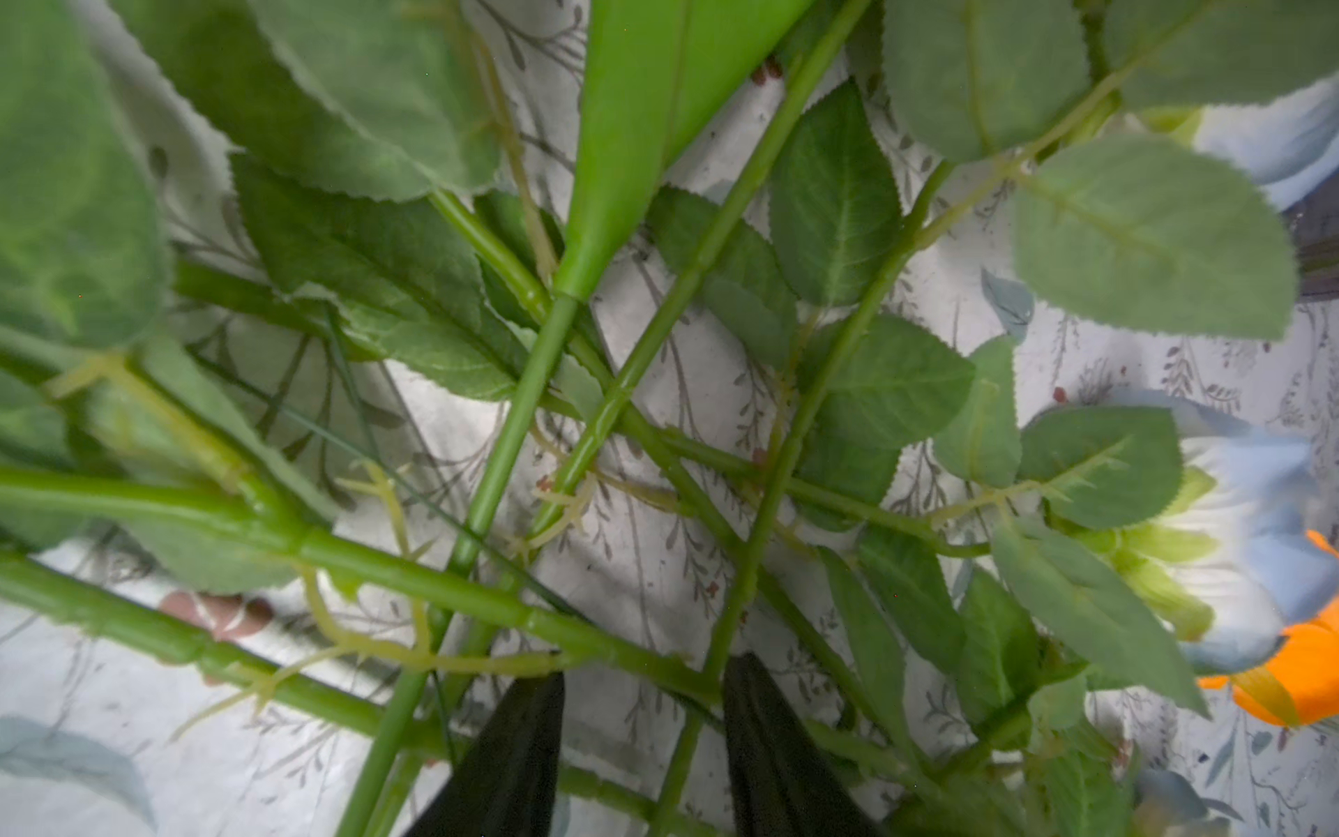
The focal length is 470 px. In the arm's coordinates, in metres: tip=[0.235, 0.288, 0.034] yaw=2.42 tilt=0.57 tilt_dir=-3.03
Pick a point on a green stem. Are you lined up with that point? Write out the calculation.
Green stem: at (100, 608)
Where the gripper would land: (615, 624)
Error right in the picture ≈ -0.088 m
Error up in the picture ≈ 0.023 m
Picture right, in the arm's axes = (cos(yaw), sin(yaw)) = (cos(2.42), sin(2.42)) = (-0.751, 0.661)
Picture up, in the arm's axes = (-sin(yaw), cos(yaw)) = (-0.661, -0.751)
Move = error right × picture right + error up × picture up = -0.088 × (-0.751, 0.661) + 0.023 × (-0.661, -0.751) = (0.051, -0.075) m
Target = tip + move = (0.235, 0.288) + (0.051, -0.075) = (0.286, 0.213) m
Distance to move = √(0.051² + (-0.075)²) = 0.091 m
Lined up (within 0.02 m)? 0.091 ≥ 0.02, so no
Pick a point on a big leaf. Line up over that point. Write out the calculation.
Big leaf: at (1151, 239)
Where the gripper would land: (615, 624)
Error right in the picture ≈ 0.090 m
Error up in the picture ≈ 0.082 m
Picture right, in the arm's axes = (cos(yaw), sin(yaw)) = (cos(2.42), sin(2.42)) = (-0.751, 0.661)
Picture up, in the arm's axes = (-sin(yaw), cos(yaw)) = (-0.661, -0.751)
Move = error right × picture right + error up × picture up = 0.090 × (-0.751, 0.661) + 0.082 × (-0.661, -0.751) = (-0.122, -0.002) m
Target = tip + move = (0.235, 0.288) + (-0.122, -0.002) = (0.113, 0.286) m
Distance to move = √((-0.122)² + (-0.002)²) = 0.122 m
Already lined up (within 0.02 m)? 0.122 ≥ 0.02, so no
